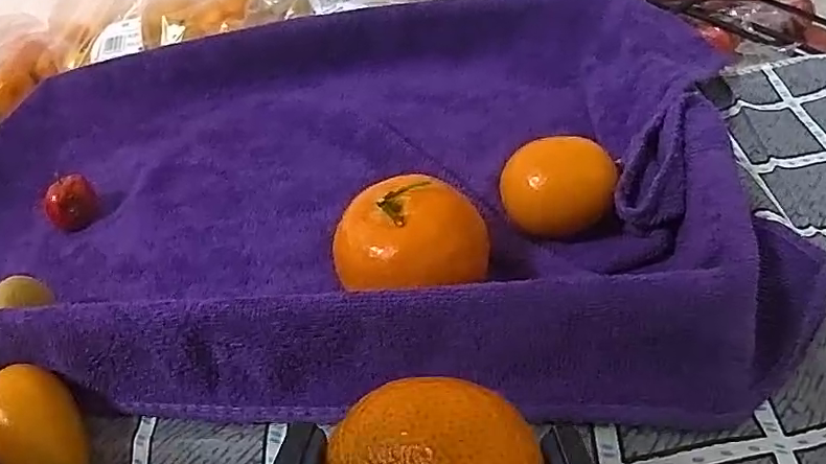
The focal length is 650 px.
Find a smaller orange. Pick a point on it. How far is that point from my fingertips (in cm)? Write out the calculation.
Where the fingertips would meet: at (439, 456), depth ~ 12.9 cm
Smaller orange: at (557, 186), depth ~ 18.6 cm
Forward = object depth - fingertip depth = 18.6 - 12.9 = 5.7 cm
Right of the fingertips ~ 3.5 cm
Down from the fingertips ~ -6.4 cm
Distance = sqrt(forward**2 + right**2 + down**2) = sqrt(5.7**2 + 3.5**2 + (-6.4)**2) = 9.3 cm
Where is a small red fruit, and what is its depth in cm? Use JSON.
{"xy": [69, 201], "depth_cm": 24.3}
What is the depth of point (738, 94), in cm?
25.3
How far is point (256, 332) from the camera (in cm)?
15.1
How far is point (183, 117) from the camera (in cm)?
31.1
